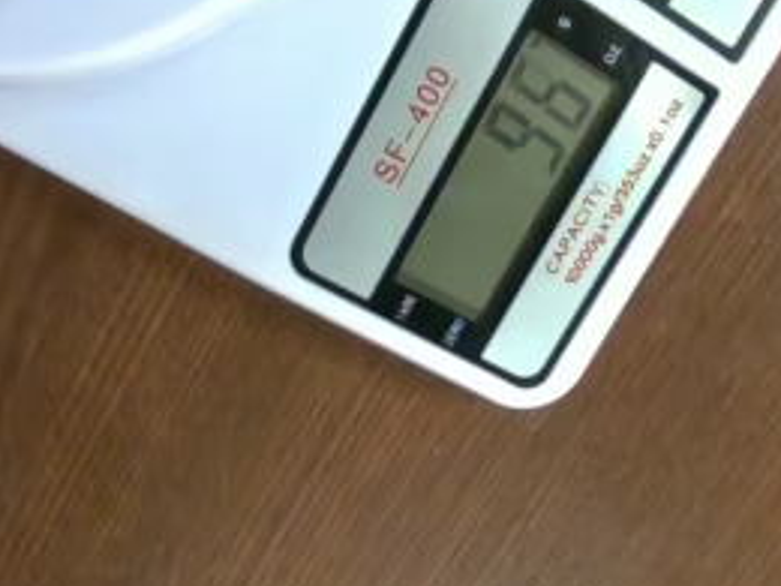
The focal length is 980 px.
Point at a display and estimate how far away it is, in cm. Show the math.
Location: (557, 94)
Edges: (435, 297), (577, 57)
Apparent span = √((577 - 435)² + (297 - 57)²) = 279 px
Physical span ≈ 5.1 cm
Depth = focal length × physical span / apparent span = 980 × 5.1 / 279 = 17.9 cm
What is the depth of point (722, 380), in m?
0.21
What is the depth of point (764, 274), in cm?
20.9
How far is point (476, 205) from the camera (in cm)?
18.3
